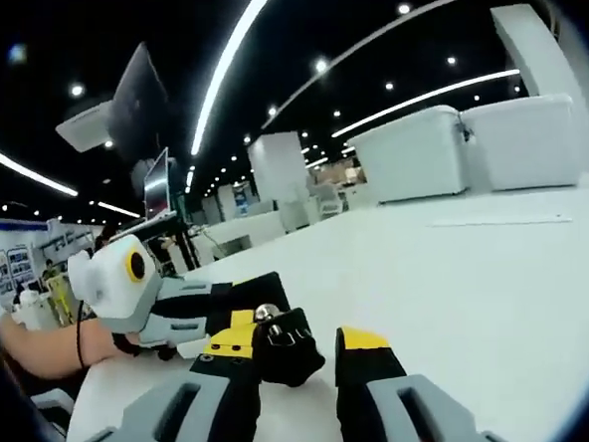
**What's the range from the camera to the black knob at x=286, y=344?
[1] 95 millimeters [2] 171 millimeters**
1

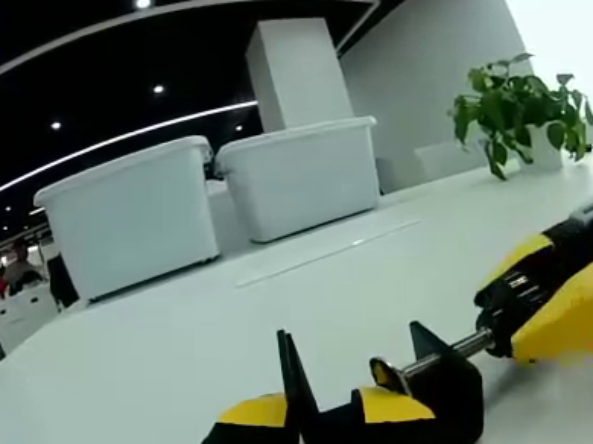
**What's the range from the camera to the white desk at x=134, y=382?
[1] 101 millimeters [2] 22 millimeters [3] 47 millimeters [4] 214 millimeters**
4

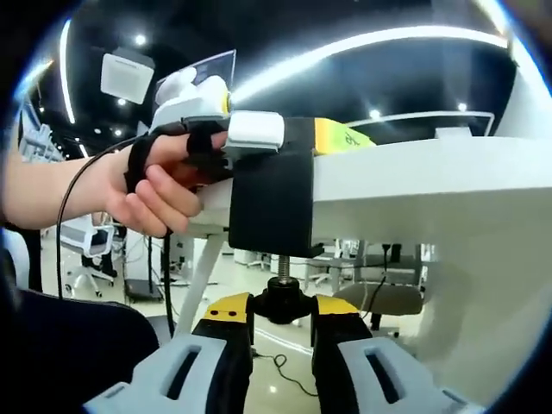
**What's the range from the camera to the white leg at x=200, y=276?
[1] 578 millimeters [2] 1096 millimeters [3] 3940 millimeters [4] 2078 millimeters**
1

